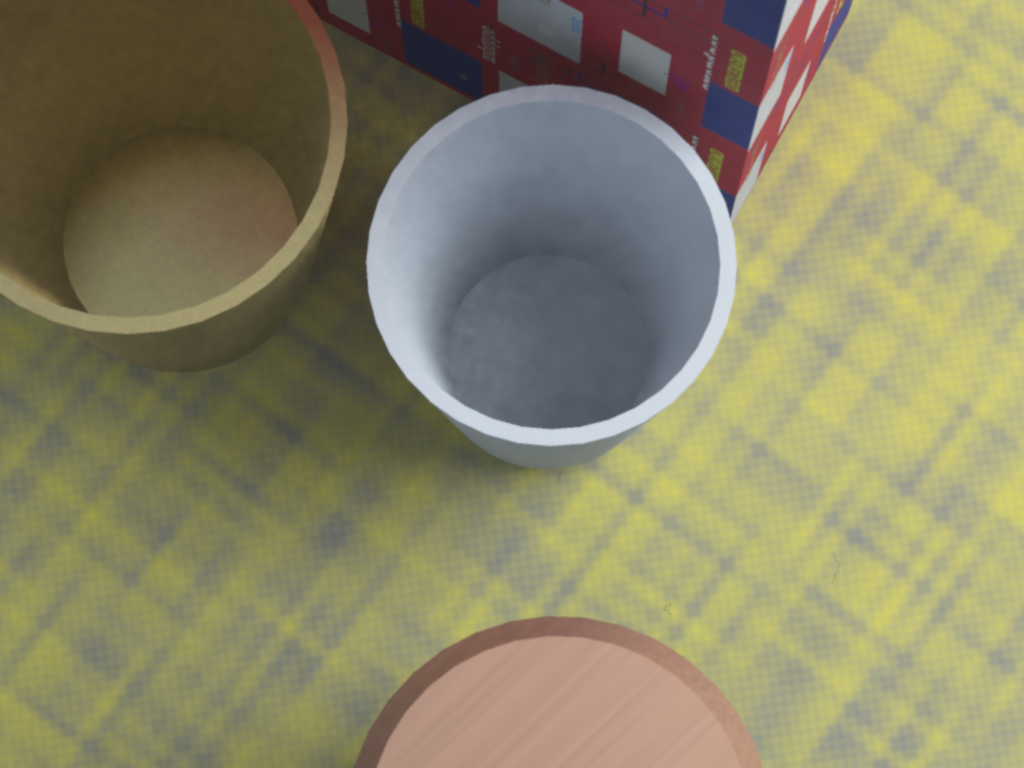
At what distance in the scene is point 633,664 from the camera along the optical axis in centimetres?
59.0

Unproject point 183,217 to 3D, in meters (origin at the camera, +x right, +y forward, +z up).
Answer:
(-0.069, 0.714, 0.035)

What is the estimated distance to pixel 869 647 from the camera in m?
0.70

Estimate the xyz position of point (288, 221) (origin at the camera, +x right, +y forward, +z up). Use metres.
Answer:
(-0.047, 0.714, 0.034)

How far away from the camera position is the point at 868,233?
0.72m

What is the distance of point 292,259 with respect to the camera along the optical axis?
61.7cm

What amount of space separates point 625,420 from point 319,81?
3.35 inches

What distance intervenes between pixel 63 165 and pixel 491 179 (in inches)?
3.79

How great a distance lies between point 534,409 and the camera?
0.71 m

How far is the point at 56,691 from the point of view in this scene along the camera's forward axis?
69.9 centimetres

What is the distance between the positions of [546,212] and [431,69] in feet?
0.16

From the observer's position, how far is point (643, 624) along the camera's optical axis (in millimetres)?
702

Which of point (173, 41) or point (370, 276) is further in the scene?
point (173, 41)

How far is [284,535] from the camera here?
705 mm

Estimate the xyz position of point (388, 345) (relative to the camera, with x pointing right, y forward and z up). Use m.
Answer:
(-0.023, 0.624, 0.007)

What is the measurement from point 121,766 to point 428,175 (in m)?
0.14

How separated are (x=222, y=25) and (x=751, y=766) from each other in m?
0.18

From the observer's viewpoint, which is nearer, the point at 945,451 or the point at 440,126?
the point at 440,126

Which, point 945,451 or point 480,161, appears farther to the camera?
point 945,451

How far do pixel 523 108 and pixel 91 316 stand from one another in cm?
8.9

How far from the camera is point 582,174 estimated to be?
0.67 meters
